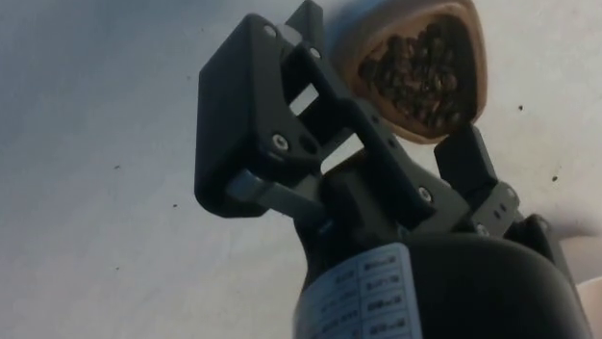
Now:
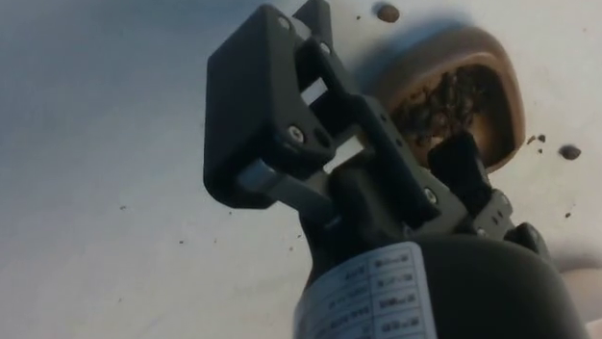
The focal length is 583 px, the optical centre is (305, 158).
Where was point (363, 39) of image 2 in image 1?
out of view
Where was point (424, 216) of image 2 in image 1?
moved
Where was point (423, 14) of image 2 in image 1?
out of view
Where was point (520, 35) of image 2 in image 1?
out of view
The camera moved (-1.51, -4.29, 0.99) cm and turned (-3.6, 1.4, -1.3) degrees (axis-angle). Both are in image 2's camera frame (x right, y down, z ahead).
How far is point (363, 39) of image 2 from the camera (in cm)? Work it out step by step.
Match in image 1: out of view, so can't triangulate
Estimated depth ~ 25.7 cm
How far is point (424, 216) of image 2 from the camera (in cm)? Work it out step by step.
Match in image 1: it moved, so can't triangulate
Estimated depth ~ 16.9 cm
